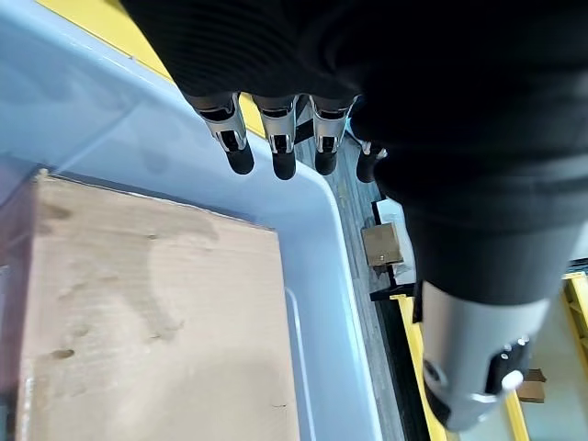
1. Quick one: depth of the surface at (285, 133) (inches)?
6.0 inches.
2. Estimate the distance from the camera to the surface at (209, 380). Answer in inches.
10.4 inches.
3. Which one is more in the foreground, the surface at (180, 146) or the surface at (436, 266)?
The surface at (436, 266).
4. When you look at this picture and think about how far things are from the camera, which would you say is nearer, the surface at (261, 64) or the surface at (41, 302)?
The surface at (261, 64).
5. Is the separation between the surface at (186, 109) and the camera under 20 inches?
Yes.
